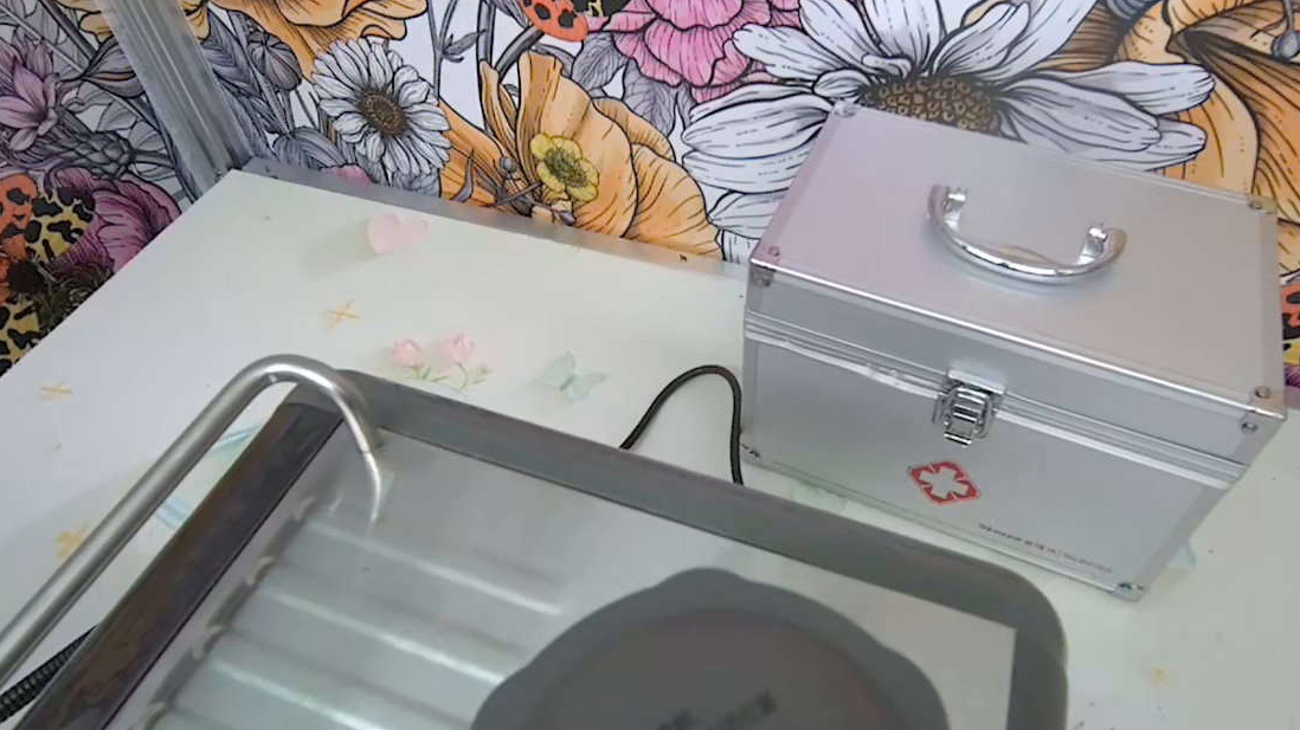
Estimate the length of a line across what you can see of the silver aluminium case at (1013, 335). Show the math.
Actual size ~ 25.5 cm
Edge pixels: (761, 243), (1277, 432)
Apparent size = sqrt((1277 - 761)**2 + (432 - 243)**2) = 550 px
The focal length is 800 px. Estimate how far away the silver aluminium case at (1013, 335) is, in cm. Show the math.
Distance = focal length * actual size / apparent size = 800 * 25.5 / 550 = 37.1 cm
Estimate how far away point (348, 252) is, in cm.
66.1
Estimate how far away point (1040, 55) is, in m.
0.493
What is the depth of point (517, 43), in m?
0.590
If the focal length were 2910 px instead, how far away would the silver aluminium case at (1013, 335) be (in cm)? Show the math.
Distance = focal length * actual size / apparent size = 2910 * 25.5 / 550 = 134.9 cm
